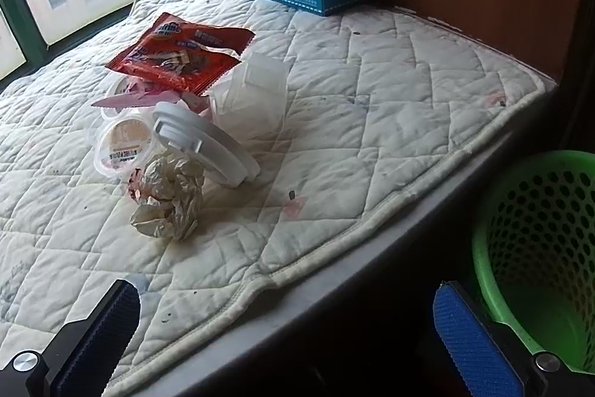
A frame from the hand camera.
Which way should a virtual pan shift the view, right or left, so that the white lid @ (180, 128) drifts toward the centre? left
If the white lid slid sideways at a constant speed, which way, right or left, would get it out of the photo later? right
